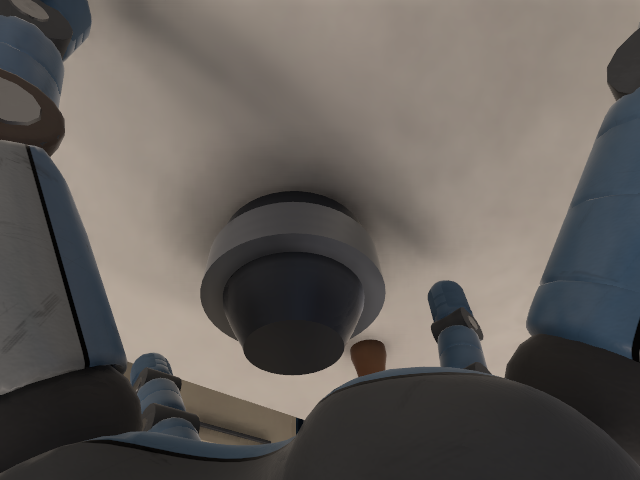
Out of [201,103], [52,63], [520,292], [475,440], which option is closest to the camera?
[475,440]

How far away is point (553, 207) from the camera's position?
0.752 feet

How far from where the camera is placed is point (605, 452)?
3.1 cm

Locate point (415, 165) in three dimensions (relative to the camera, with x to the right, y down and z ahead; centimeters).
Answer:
(5.4, -4.2, 20.4)

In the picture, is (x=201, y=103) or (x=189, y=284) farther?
(x=189, y=284)

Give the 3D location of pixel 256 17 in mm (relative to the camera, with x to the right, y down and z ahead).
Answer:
(-27, -94, 152)

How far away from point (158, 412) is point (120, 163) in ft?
0.417

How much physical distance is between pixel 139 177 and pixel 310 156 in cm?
9.5

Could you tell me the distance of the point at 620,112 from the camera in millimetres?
63

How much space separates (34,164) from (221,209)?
15.3 centimetres

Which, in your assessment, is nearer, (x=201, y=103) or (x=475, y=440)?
(x=475, y=440)

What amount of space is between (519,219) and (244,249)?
6.95 inches

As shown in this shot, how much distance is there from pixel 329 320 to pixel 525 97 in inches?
5.83

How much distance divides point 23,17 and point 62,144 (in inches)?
4.48

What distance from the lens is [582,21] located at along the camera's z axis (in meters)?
0.160

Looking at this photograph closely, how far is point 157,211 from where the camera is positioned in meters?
0.216

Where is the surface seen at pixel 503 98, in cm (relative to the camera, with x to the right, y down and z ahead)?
(9.2, -7.1, 18.1)

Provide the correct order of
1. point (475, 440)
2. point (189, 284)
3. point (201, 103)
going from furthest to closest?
point (189, 284) → point (201, 103) → point (475, 440)

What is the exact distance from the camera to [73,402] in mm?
49

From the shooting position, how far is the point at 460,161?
0.204 m

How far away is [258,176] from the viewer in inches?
8.01

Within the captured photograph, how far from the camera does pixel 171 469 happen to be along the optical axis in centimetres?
4.7

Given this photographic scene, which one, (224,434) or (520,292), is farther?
(224,434)
